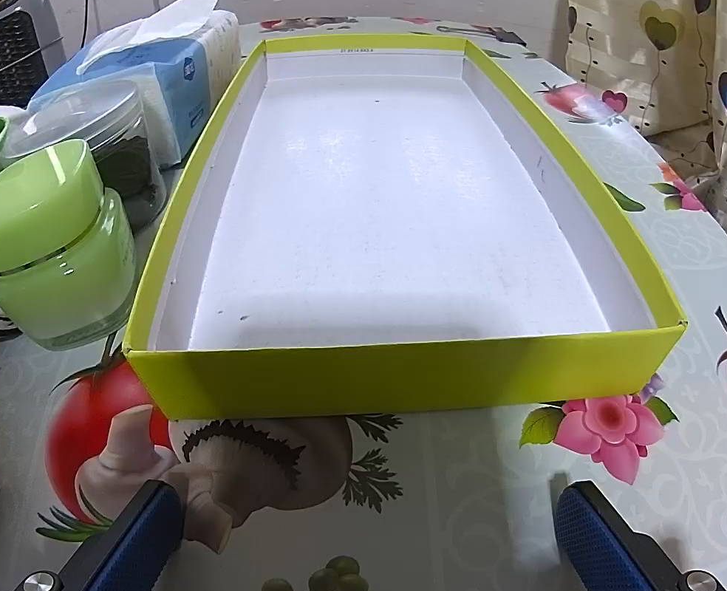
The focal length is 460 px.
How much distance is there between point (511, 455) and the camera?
0.379 ft

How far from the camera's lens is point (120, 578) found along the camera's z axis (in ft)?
0.220

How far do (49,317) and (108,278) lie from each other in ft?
0.084

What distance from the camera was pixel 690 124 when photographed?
527 mm

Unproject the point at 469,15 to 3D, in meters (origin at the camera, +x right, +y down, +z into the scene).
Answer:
(0.159, -0.436, 0.593)

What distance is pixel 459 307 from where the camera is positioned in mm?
150

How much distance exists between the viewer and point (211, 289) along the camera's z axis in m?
0.156

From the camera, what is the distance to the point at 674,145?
1.810 feet

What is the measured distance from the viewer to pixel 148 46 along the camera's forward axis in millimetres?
188

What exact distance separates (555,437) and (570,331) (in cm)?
4.1

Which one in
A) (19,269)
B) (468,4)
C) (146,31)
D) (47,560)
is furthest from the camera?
(468,4)

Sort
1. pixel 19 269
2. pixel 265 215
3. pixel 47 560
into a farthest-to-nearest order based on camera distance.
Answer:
pixel 265 215 → pixel 19 269 → pixel 47 560

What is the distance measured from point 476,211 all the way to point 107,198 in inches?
5.68

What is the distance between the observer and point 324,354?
100mm

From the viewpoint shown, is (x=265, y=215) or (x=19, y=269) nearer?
(x=19, y=269)

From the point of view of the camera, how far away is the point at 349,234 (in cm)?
17.6

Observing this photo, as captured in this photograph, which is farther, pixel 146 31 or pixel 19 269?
pixel 146 31

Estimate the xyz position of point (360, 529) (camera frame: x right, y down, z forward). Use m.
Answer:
(-0.001, 0.058, 0.102)

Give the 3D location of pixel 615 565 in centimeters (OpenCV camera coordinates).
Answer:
(5.2, 5.2, 6.9)

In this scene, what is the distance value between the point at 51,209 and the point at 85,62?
132 millimetres

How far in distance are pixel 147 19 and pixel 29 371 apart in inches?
9.19

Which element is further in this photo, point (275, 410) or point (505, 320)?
point (505, 320)

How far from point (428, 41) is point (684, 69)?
47.5cm
